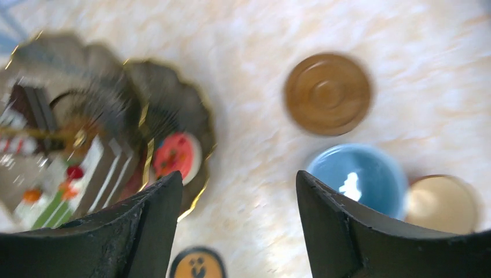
Would swinging the camera right bring the light blue mug closer to the middle of the image?
Answer:
yes
Say someone nudges the light blue mug straight toward the middle of the picture. Would it slide right or left?
Answer:
left
